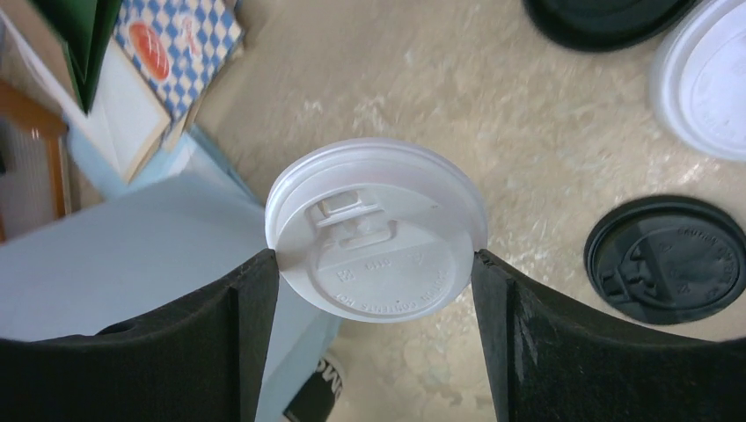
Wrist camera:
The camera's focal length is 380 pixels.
### At which pixel can you see a round white plastic lid, and how far away, in centimetres?
[376, 229], 14 centimeters

